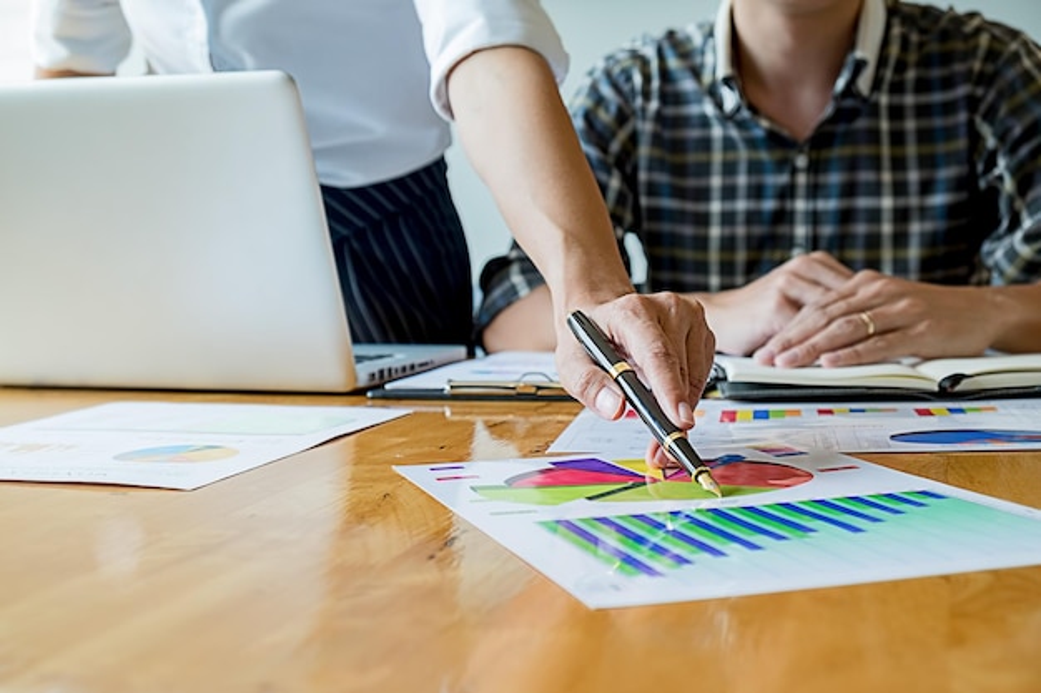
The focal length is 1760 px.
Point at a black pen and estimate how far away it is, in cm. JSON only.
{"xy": [641, 399], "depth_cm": 89.0}
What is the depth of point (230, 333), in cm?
118.6
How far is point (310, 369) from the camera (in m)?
1.188
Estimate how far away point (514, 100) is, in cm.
108.8
